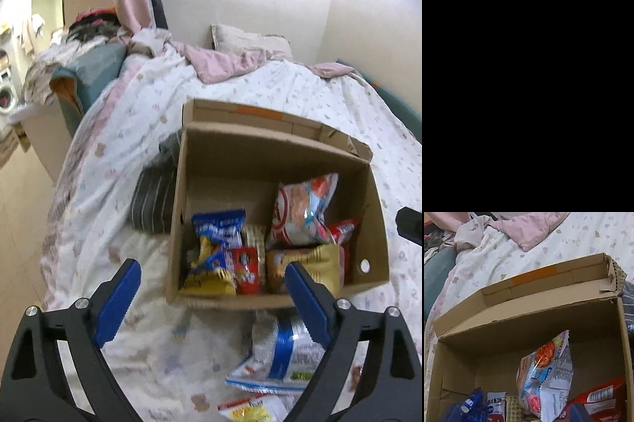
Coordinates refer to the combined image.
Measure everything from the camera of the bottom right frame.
Out of the pink blanket seen at [532, 227] and pixel [487, 337], the one further from the camera is the pink blanket seen at [532, 227].
Out of pixel [479, 410] and the red bag seen at [600, 402], the one further from the camera is pixel [479, 410].
Out of pixel [426, 392] and pixel [589, 234], the one further from the camera is pixel [589, 234].
Out of pixel [443, 361] and pixel [480, 371], the one further from the camera is pixel [480, 371].
